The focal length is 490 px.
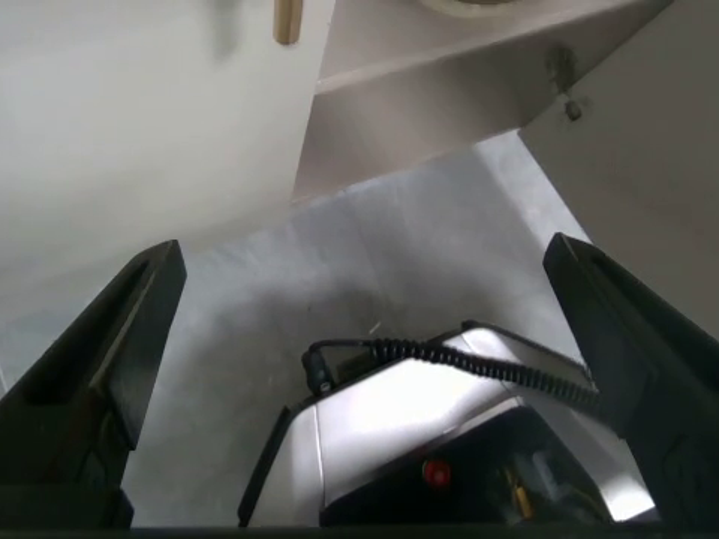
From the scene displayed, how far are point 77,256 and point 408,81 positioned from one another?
0.48m

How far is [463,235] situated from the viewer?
799 mm

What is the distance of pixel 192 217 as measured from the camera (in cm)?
48.0

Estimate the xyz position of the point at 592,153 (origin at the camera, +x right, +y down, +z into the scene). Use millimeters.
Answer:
(290, -146, 632)

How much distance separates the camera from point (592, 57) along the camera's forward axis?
572 mm

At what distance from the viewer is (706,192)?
0.53m

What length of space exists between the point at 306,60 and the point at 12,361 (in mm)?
593

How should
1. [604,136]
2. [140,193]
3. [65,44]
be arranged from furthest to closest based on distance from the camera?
[604,136], [140,193], [65,44]

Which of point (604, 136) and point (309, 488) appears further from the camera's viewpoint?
point (604, 136)

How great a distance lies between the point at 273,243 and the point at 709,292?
558 mm

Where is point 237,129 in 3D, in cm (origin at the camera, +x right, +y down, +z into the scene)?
(-8.4, -9.5, 33.0)

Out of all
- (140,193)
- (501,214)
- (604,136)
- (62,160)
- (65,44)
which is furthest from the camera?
(501,214)

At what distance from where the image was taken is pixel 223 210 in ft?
1.64

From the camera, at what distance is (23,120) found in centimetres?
22.0

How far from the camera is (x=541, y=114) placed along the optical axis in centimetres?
67.6

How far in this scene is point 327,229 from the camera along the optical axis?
2.464 ft

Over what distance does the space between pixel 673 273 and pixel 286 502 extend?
527 millimetres

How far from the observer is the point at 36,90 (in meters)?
0.20

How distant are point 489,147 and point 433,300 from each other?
0.909 feet

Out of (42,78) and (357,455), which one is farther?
(357,455)

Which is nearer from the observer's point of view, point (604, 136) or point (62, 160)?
point (62, 160)

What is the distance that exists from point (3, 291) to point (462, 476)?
0.49 meters

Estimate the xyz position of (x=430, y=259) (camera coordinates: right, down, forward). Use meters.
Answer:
(0.109, -0.015, 0.781)
